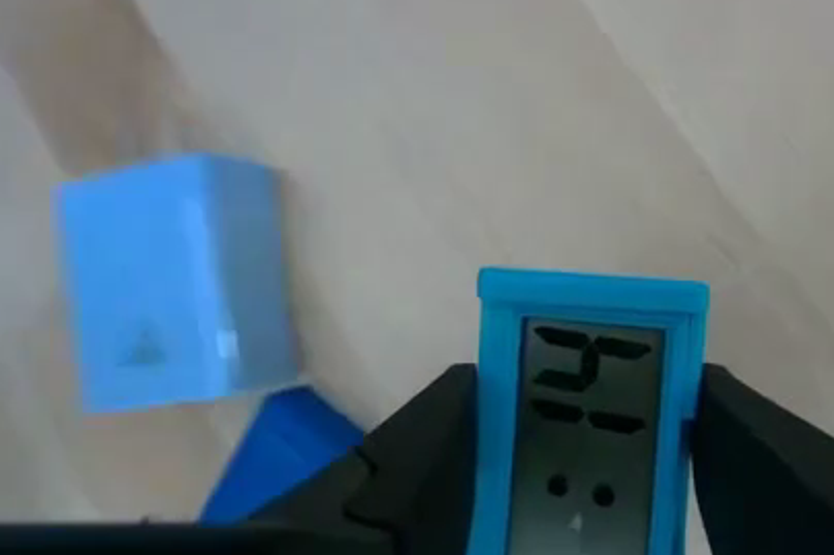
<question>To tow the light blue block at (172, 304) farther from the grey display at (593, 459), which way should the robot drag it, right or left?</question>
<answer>left</answer>
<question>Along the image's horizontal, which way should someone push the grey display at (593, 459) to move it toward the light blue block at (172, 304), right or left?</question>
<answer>left</answer>
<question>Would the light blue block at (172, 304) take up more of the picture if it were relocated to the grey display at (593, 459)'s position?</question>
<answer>yes</answer>
